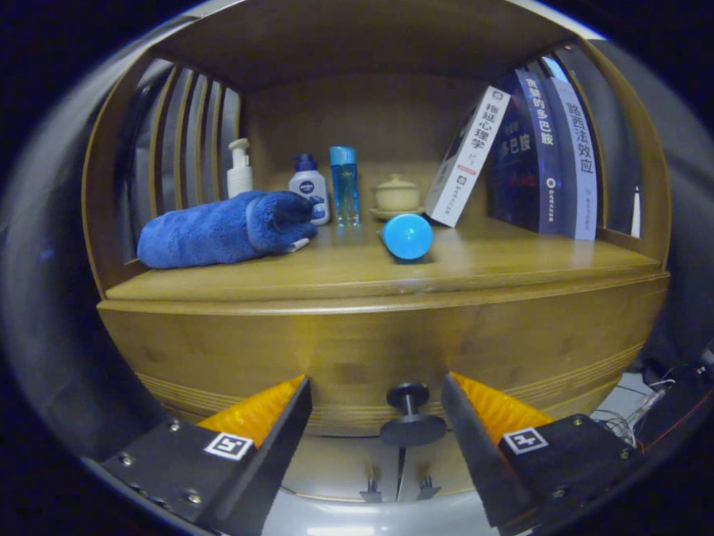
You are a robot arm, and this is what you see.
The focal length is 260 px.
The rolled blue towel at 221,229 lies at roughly 18.7 cm from the camera.
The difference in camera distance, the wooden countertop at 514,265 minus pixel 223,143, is -21.6 cm.
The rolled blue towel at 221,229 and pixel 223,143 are 30.7 cm apart.
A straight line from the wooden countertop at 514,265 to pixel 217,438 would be 19.0 cm long.
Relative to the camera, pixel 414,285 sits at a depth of 13.6 cm.
